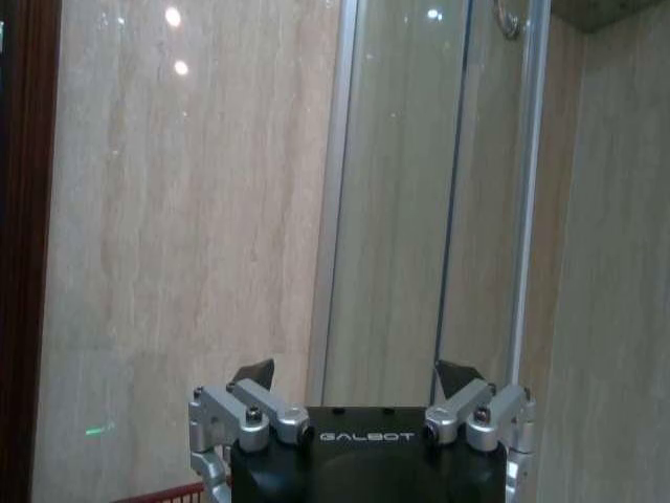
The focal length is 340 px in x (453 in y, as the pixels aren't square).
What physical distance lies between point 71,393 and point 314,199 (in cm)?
55.5

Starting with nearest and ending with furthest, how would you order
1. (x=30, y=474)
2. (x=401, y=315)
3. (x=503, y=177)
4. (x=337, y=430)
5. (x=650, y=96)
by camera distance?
(x=337, y=430) → (x=503, y=177) → (x=401, y=315) → (x=30, y=474) → (x=650, y=96)

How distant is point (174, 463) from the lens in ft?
2.317

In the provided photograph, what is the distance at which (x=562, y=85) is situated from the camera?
1.092 meters

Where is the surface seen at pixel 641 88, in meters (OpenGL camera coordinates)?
(0.861, 0.351, -0.973)

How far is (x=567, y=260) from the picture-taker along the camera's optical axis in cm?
113.0

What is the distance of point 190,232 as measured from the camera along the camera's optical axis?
69.2cm

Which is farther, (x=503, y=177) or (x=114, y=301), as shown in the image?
(x=114, y=301)

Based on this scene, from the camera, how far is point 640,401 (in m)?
0.933

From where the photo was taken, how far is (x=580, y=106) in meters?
1.121

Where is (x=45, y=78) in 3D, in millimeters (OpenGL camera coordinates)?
(-495, 220, -571)

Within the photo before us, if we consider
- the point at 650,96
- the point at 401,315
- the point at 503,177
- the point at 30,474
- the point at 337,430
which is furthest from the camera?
the point at 650,96

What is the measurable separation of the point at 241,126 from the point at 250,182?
0.090 m

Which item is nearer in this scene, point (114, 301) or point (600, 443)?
point (114, 301)

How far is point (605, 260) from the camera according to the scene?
1029 millimetres

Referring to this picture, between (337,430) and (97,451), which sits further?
(97,451)

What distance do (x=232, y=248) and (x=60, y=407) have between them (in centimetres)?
37.9

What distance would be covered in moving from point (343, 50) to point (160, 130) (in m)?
0.418

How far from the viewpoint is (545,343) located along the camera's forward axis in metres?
1.145

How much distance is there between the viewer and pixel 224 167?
71.3cm

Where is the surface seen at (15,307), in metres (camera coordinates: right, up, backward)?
(-0.550, -0.070, -0.573)

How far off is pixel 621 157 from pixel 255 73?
3.455 ft
